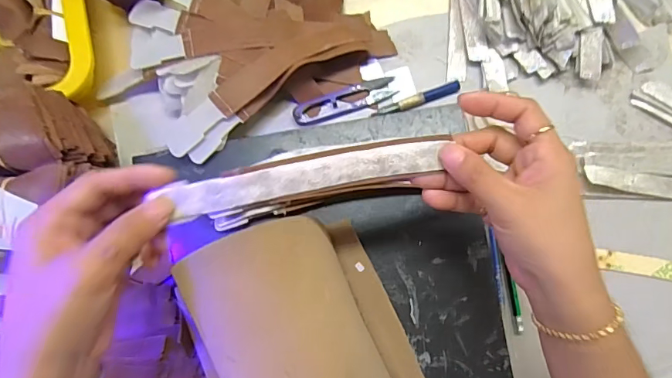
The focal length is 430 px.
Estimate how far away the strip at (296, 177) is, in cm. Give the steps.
Opposite edges: (173, 212), (439, 152)
Physical size across the view ≈ 17.1 cm
Size in pixels = √((439 − 173)² + (212 − 152)²) = 273 px
Depth = focal length × physical size / size in pixels = 430 × 17.1 / 273 = 26.9 cm
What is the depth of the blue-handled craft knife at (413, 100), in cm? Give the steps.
Opposite edges: (377, 113), (460, 85)
Physical size across the view ≈ 8.2 cm
Size in pixels = √((460 − 377)² + (113 − 85)²) = 88 px
Depth = focal length × physical size / size in pixels = 430 × 8.2 / 88 = 40.1 cm
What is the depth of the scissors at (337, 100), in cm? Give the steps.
Opposite edges: (294, 121), (394, 92)
Physical size across the view ≈ 9.9 cm
Size in pixels = √((394 − 294)² + (121 − 92)²) = 104 px
Depth = focal length × physical size / size in pixels = 430 × 9.9 / 104 = 40.9 cm
